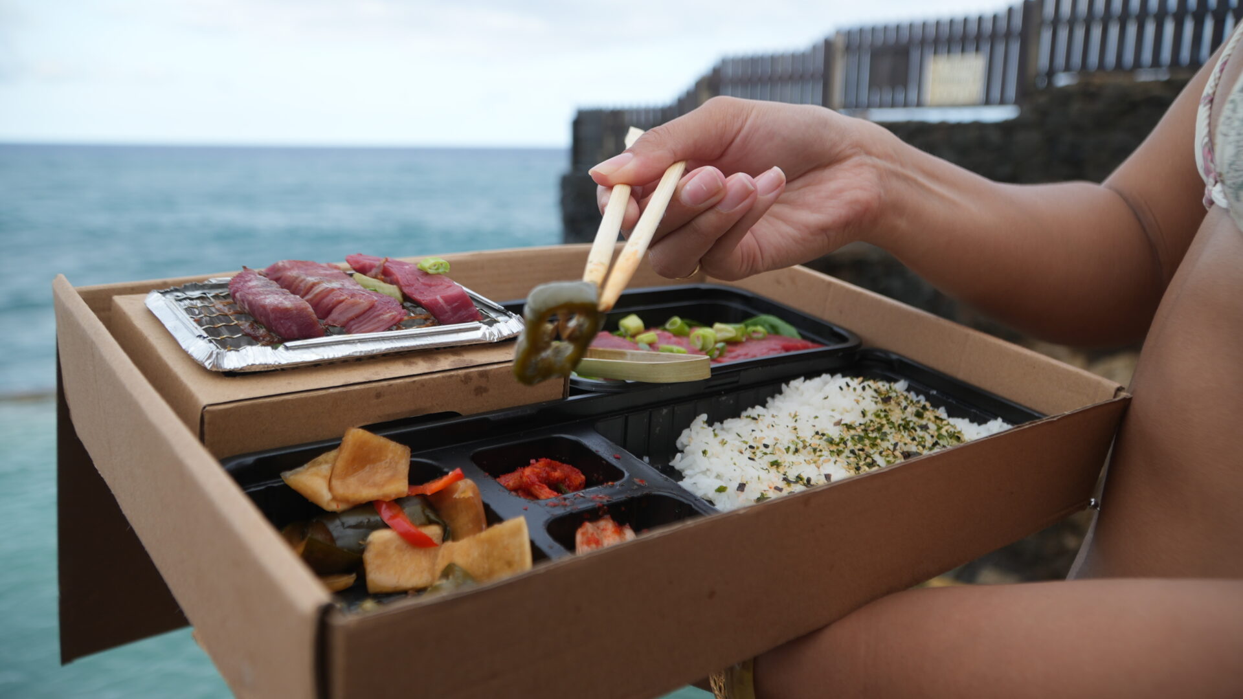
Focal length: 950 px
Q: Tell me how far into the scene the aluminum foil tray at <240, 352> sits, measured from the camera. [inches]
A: 14.6
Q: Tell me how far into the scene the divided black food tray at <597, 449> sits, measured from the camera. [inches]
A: 15.9
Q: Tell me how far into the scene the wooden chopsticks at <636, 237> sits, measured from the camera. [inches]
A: 13.3
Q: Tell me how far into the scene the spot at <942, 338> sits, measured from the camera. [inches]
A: 20.6
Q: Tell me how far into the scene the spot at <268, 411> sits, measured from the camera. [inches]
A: 13.8
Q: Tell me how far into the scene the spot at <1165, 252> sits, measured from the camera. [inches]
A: 18.8
